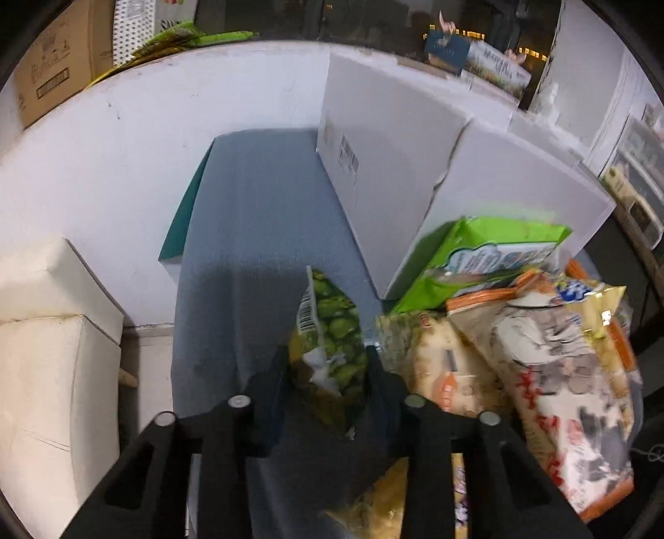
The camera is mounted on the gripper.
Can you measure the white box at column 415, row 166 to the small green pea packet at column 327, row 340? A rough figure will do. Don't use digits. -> Eight centimetres.
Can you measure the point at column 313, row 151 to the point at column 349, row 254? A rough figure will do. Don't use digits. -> Fifteen centimetres.
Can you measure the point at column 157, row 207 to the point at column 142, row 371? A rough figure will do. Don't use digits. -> Fifty-six centimetres.
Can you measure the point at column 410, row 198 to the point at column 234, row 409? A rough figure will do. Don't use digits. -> Ten centimetres.
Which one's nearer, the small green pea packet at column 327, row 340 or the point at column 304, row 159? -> The small green pea packet at column 327, row 340.
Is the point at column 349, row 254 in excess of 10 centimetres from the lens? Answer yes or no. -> Yes.
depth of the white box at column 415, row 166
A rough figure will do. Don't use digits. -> Nine centimetres.
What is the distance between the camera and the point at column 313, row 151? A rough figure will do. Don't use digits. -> Twenty-five centimetres.
